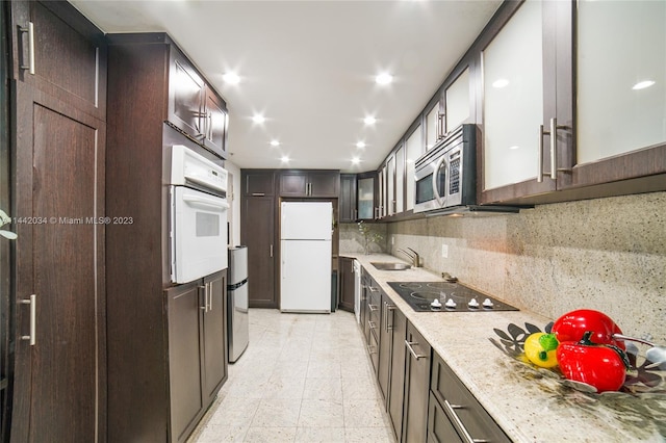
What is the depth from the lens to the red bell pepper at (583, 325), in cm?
79.4
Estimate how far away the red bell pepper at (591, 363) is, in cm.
68.2
